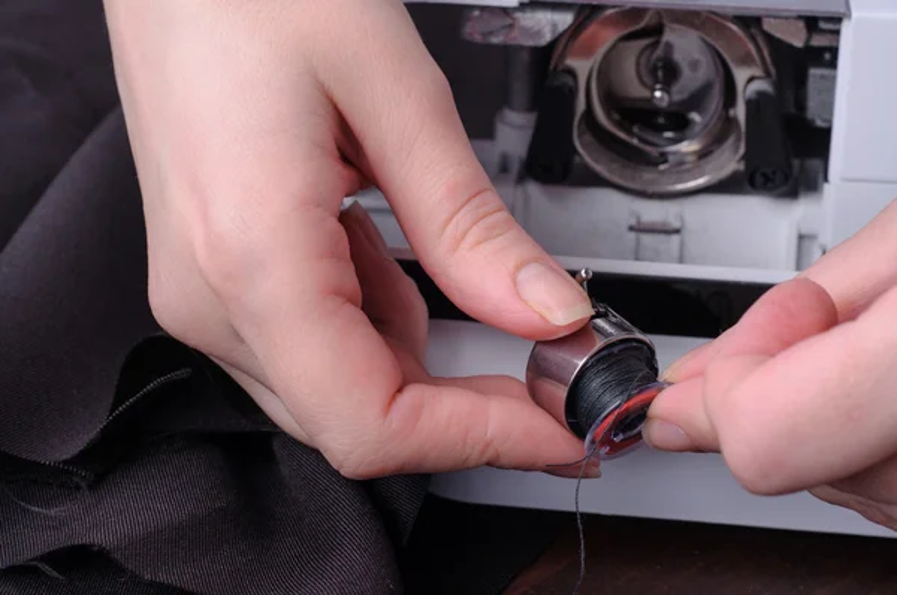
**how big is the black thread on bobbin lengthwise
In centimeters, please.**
approximately 1.9 cm

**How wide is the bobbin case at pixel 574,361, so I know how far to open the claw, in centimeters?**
approximately 2.1 cm

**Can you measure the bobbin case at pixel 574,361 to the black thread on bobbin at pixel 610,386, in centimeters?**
approximately 0.8 cm

